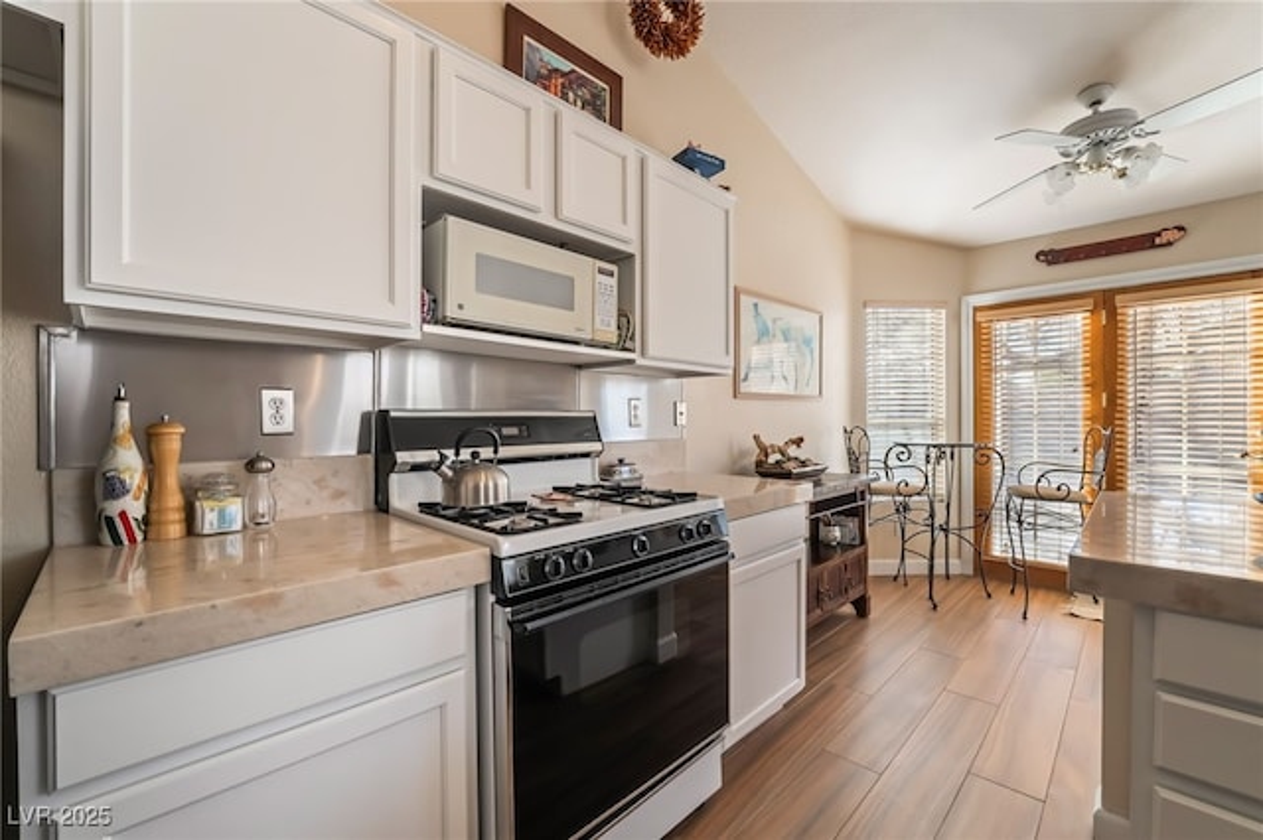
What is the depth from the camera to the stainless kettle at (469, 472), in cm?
143.0
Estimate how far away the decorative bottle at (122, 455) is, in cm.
112.2
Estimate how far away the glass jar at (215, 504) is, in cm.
123.5
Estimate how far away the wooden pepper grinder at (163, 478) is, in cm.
118.3
